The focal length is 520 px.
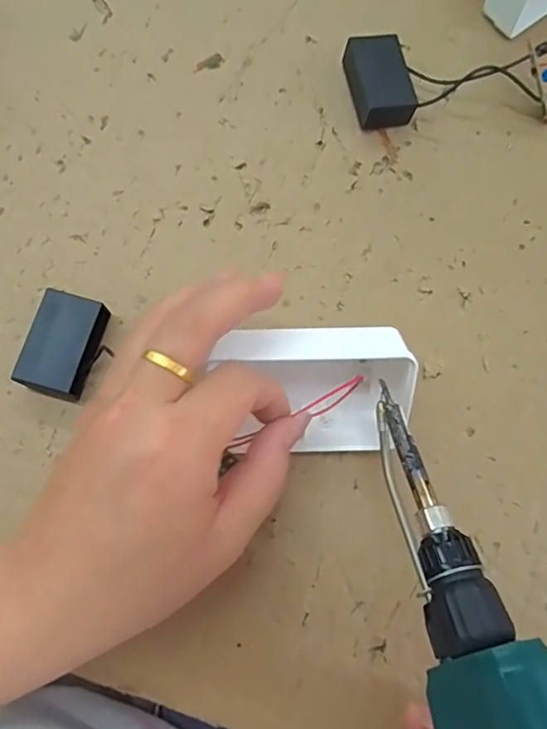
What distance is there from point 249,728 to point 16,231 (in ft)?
0.869

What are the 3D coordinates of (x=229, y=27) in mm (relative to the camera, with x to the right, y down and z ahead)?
(-26, -202, 315)

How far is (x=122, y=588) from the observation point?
167 millimetres

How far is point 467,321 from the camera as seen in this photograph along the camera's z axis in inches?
10.68

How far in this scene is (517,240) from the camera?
282mm

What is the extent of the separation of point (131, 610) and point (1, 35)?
33.3 centimetres

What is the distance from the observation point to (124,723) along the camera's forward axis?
0.912ft

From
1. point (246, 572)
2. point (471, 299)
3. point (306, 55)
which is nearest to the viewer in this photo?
point (246, 572)

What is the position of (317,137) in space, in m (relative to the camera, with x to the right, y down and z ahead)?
(0.025, -0.129, 0.296)

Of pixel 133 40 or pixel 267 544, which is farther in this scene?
pixel 133 40

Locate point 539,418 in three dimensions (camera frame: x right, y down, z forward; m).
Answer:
(0.132, 0.027, 0.259)

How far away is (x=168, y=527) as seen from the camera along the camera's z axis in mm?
163

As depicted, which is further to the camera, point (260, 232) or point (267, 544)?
point (260, 232)

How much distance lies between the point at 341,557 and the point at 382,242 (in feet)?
0.531

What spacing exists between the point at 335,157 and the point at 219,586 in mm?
231

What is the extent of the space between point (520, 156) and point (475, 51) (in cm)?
7.4

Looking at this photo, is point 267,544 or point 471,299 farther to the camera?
point 471,299

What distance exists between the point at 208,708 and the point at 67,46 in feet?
1.173

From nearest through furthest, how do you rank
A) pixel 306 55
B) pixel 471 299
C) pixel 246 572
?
pixel 246 572
pixel 471 299
pixel 306 55

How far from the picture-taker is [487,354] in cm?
26.7

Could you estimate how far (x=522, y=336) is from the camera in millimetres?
269

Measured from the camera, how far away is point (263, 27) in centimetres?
31.4

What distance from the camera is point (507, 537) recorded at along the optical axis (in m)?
0.245
